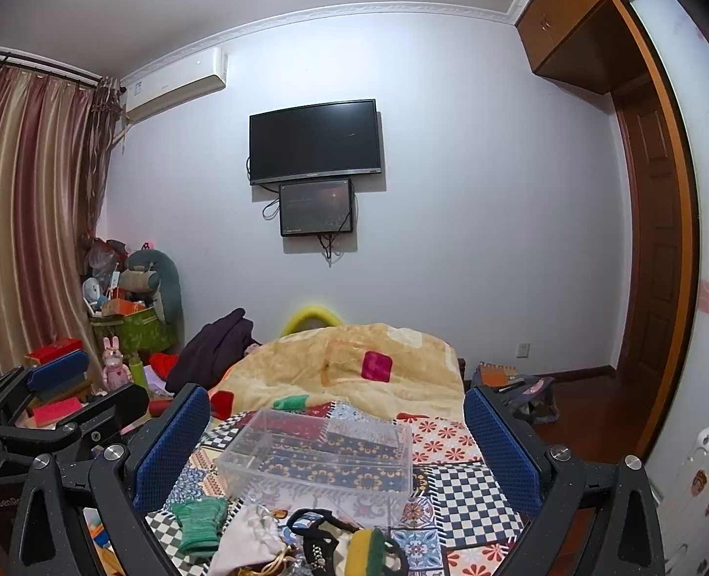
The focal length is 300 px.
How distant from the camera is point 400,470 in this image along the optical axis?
0.424 meters

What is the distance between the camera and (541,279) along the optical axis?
5.169 feet

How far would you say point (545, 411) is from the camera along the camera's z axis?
1276 millimetres

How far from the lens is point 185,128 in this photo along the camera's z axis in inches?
63.06

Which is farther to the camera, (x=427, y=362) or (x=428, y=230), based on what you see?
(x=428, y=230)

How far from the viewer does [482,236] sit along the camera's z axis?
1572 mm

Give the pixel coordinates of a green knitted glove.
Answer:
(199,519)

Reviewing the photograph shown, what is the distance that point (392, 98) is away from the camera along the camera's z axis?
4.865ft

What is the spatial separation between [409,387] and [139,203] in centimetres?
210.3

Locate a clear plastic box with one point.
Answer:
[320,453]

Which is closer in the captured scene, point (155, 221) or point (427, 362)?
point (427, 362)

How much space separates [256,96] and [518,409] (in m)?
2.288

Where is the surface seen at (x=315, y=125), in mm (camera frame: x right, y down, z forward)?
(-200, -884, 1474)

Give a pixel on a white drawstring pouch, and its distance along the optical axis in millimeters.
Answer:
[244, 543], 227 millimeters

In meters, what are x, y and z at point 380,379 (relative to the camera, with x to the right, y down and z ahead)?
(0.074, 0.255, 0.827)

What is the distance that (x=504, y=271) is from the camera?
1593mm

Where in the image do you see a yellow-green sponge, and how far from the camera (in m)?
(364, 553), 0.210 m

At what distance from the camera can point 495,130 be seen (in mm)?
1457

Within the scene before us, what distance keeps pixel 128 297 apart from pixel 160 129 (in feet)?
3.944

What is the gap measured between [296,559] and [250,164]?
1.727 meters

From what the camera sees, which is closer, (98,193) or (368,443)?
(368,443)
